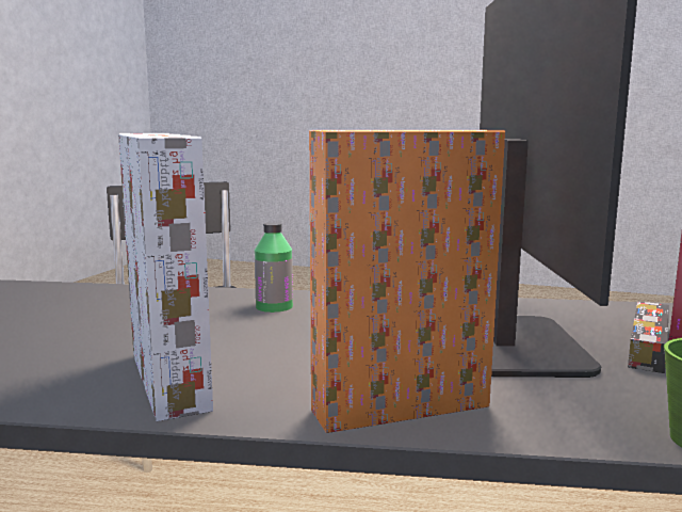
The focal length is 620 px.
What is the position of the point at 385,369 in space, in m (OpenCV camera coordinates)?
(0.044, 0.113, 0.623)

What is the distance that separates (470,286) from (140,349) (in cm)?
38.8

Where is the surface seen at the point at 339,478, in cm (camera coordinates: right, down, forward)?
(-0.5, 67.8, 190.4)

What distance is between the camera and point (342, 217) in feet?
1.891

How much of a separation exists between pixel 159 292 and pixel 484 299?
1.078 ft

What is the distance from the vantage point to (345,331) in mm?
600

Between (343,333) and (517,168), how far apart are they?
0.340m

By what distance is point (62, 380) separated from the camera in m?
0.742

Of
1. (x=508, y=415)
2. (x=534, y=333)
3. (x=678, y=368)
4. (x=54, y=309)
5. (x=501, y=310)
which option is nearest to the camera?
(x=678, y=368)

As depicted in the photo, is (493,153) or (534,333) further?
(534,333)

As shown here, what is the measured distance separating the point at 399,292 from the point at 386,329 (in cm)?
3.8

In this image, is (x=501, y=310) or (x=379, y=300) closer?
(x=379, y=300)

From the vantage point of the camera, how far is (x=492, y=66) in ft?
3.210

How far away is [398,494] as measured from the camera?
182.2 centimetres

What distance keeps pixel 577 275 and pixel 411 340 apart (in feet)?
0.571

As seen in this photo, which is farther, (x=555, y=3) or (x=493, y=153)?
(x=555, y=3)

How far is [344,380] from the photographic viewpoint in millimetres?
611

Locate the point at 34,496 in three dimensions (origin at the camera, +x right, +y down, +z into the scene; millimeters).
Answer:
(-887, 696, 1806)

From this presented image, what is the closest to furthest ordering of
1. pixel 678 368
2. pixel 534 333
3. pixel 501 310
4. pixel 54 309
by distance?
pixel 678 368 → pixel 501 310 → pixel 534 333 → pixel 54 309

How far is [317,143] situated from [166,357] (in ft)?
0.862

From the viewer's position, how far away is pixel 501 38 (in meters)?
0.924

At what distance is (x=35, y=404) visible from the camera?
0.677 metres

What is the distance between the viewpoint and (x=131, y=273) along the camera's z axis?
75.1 cm
